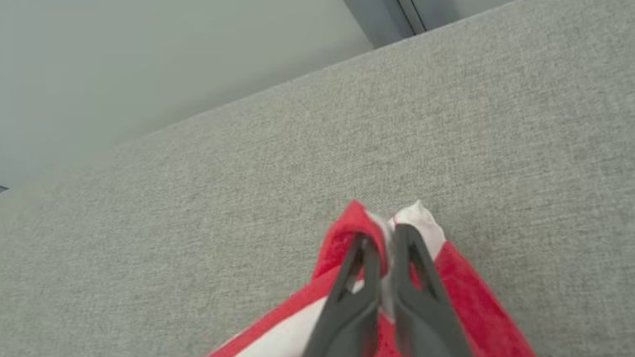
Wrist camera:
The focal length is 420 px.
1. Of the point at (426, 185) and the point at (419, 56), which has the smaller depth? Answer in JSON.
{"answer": "point at (426, 185)"}
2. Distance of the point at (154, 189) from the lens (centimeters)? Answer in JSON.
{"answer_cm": 25.1}
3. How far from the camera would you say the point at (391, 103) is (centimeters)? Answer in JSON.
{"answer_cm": 19.2}
